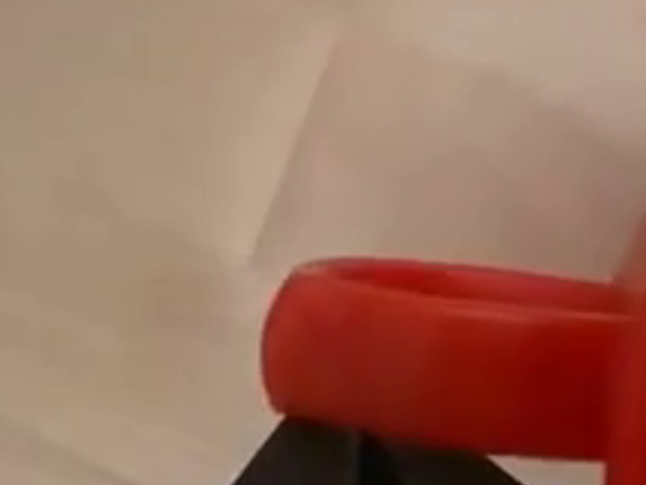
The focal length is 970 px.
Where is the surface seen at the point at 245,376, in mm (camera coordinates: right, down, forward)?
(-14, 24, 170)

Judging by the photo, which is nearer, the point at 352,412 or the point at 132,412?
the point at 352,412

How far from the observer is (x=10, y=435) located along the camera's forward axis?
18.1 cm

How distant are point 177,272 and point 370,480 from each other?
9.3cm

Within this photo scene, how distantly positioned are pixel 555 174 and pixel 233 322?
60mm

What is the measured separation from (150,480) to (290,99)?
0.073 meters

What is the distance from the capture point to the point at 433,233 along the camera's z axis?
0.161 metres

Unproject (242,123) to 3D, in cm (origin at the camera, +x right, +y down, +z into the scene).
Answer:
(-1.4, -2.1, 16.9)

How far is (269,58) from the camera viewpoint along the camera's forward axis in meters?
0.167

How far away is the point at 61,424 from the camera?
178 millimetres

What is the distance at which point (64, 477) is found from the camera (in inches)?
7.02

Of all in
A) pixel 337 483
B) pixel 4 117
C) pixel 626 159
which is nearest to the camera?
pixel 337 483

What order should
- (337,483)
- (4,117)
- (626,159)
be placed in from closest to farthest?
(337,483), (626,159), (4,117)

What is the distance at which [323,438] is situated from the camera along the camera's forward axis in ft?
0.287

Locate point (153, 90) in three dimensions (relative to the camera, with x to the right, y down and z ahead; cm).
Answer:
(-3.1, -2.7, 17.3)

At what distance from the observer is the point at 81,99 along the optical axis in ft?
0.577

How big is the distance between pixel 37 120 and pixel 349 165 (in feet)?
0.197

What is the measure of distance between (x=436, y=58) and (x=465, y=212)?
0.026 m

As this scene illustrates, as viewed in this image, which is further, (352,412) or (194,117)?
(194,117)

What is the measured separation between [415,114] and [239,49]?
0.033m

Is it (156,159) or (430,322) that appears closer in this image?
(430,322)

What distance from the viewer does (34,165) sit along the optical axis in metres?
0.178

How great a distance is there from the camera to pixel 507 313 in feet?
0.302
